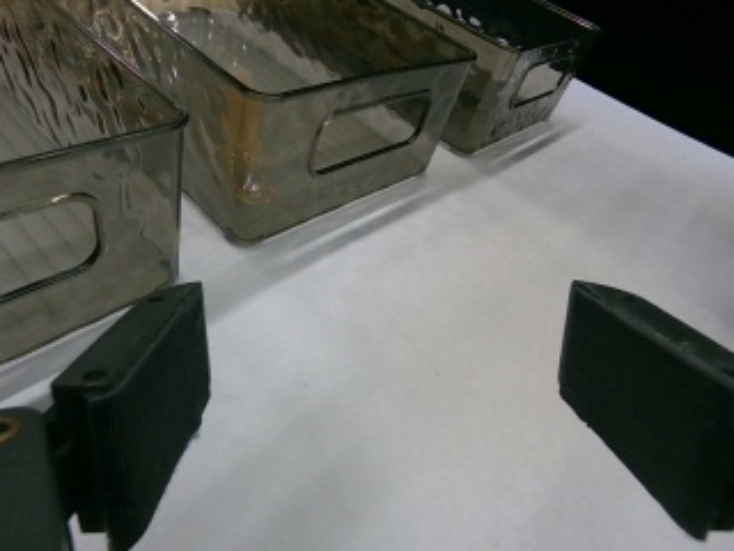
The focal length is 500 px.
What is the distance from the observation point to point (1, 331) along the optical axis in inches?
5.88

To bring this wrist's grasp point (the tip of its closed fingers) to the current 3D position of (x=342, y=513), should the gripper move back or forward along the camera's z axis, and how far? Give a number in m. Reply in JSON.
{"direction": "forward", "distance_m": 0.046}

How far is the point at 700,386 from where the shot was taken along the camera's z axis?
0.070 m

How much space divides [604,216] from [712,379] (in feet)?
1.009

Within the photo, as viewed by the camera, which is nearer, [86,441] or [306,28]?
[86,441]

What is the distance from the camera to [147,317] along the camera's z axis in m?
0.083

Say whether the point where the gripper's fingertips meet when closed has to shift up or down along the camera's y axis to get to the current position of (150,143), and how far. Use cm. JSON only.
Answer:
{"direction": "up", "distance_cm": 4.8}

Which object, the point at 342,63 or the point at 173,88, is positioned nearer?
the point at 173,88

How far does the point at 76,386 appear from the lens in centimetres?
6.3

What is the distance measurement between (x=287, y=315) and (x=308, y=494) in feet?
0.247

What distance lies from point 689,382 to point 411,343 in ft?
0.493

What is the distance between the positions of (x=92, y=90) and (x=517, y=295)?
0.218 metres

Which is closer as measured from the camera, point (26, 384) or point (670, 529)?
point (26, 384)

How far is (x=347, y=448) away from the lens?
0.578 feet

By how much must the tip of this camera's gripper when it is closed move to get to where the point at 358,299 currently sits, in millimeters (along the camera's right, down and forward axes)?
(-9, 3, 115)

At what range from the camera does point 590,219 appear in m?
0.339

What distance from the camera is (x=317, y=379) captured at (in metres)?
0.193

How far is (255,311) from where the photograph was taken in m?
0.208

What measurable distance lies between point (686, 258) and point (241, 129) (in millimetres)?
302

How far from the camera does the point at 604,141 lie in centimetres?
44.4

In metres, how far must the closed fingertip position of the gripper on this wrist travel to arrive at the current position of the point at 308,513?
0.084

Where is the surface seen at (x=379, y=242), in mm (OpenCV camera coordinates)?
(6, -17, 263)

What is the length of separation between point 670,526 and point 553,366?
0.073 meters

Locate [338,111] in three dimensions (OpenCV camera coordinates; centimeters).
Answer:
(-1.3, -7.0, 21.3)

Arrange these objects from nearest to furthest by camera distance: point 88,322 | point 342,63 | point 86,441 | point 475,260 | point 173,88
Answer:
1. point 86,441
2. point 88,322
3. point 173,88
4. point 475,260
5. point 342,63

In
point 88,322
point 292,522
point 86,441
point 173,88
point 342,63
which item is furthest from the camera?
point 342,63

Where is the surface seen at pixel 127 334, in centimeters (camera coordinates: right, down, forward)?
(-3.8, 0.9, 7.8)
